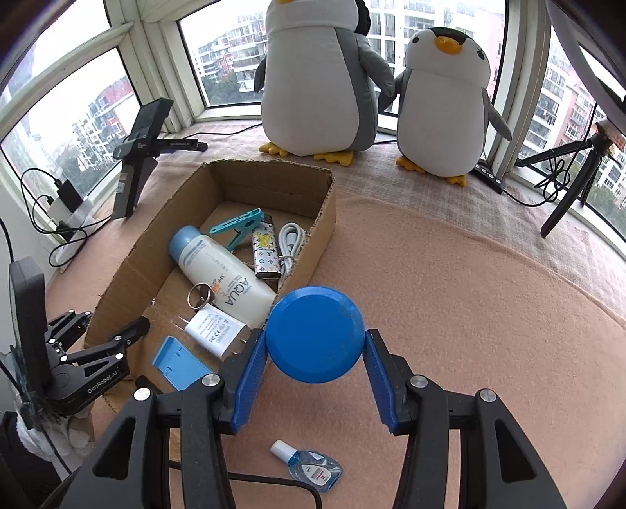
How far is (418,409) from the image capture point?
6.4 centimetres

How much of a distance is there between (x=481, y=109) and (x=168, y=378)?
17.04 inches

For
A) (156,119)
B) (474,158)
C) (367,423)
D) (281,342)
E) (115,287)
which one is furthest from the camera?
(156,119)

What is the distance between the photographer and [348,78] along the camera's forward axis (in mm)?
223

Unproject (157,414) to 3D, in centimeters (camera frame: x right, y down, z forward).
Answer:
(-5.4, 4.9, 5.9)

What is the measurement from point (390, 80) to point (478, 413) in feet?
1.073

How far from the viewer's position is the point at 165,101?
0.274m

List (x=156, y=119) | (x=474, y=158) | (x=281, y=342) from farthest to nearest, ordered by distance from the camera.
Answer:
(x=156, y=119) > (x=474, y=158) > (x=281, y=342)

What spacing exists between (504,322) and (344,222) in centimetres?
20.0

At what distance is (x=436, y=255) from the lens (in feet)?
0.737

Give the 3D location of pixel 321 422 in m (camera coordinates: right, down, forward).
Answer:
(0.005, 0.116, 0.161)

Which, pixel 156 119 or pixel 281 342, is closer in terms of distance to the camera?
pixel 281 342

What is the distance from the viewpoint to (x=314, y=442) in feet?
0.503

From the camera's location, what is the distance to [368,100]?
0.831ft

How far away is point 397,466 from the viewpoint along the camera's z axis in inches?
5.29

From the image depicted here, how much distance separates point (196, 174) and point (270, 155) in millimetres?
146

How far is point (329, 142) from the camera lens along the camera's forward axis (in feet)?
0.974

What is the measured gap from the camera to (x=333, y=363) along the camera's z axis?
104mm

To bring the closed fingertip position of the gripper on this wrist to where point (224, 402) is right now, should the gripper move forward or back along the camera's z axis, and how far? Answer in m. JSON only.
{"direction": "back", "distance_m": 0.061}

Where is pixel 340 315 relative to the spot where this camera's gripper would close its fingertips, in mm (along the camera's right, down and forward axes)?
(11, -17, -20)

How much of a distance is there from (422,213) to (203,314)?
249 mm

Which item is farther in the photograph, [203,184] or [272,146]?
[272,146]

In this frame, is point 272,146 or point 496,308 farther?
point 272,146

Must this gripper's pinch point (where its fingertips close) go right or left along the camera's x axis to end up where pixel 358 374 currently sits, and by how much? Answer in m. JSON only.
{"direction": "right", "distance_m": 0.034}

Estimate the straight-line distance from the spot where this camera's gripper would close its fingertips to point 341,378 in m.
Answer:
0.071

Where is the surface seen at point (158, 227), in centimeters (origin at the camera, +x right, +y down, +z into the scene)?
(-16.4, -4.7, 21.5)

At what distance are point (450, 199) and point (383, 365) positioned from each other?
266 mm
